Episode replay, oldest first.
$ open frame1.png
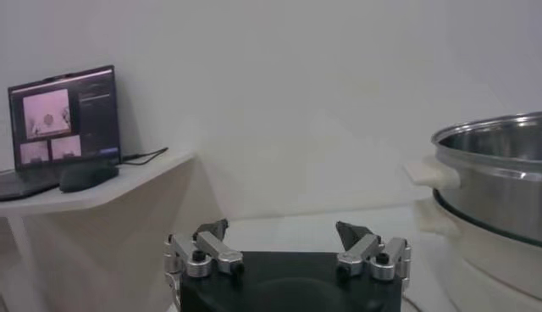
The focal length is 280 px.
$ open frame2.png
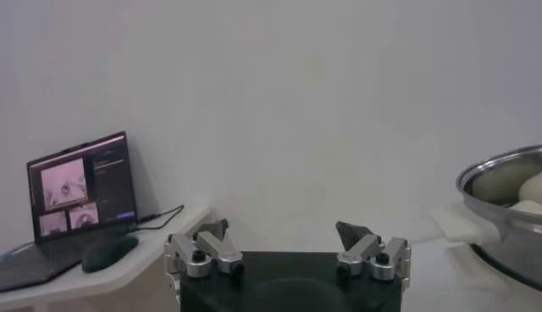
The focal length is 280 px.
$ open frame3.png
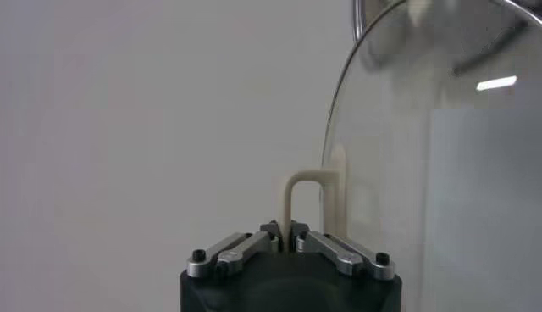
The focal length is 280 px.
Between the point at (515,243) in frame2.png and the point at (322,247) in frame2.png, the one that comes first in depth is the point at (515,243) in frame2.png.
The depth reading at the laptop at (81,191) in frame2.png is 29 inches.
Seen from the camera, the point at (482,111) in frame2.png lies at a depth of 23 inches.
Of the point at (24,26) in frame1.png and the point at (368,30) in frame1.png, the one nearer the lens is the point at (368,30) in frame1.png.
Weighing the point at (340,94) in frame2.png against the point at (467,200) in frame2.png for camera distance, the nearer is the point at (467,200) in frame2.png.
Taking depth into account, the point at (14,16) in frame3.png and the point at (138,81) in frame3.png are 13 inches apart.
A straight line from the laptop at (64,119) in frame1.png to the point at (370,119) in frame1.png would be 31 inches long.
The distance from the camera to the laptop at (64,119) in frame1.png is 29 inches.
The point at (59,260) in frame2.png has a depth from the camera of 22 inches.
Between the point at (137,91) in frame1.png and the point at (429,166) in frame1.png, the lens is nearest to the point at (429,166) in frame1.png.
